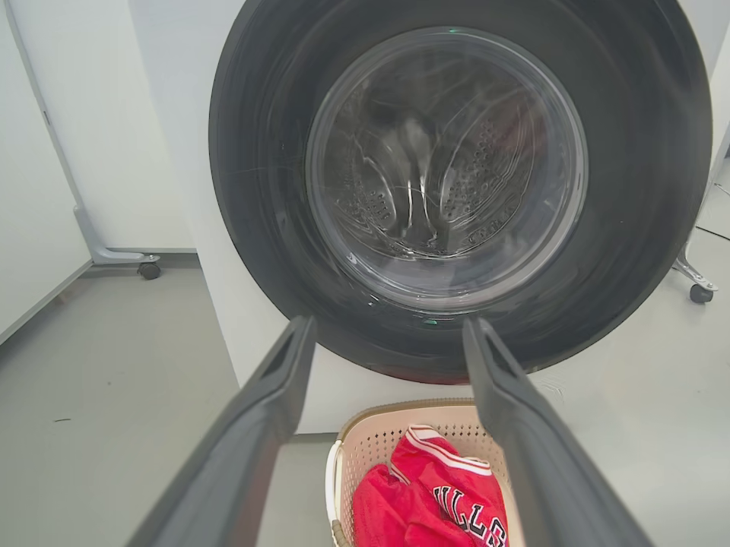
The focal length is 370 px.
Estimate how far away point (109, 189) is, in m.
1.064
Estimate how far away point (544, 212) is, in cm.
42.3
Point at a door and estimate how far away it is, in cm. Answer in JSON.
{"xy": [259, 189], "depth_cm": 40.1}
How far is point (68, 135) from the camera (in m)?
0.971
